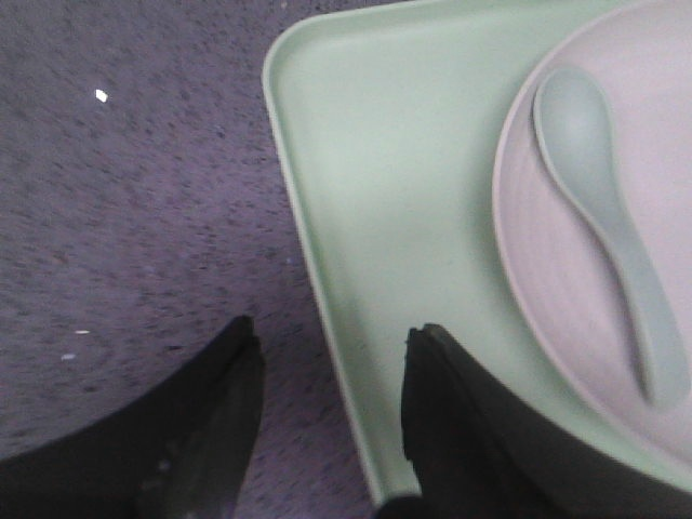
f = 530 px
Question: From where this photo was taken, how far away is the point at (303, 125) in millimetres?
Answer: approx. 245 mm

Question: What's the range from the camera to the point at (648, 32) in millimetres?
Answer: approx. 259 mm

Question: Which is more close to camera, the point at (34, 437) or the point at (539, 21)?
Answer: the point at (34, 437)

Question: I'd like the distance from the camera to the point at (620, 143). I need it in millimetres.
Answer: approx. 245 mm

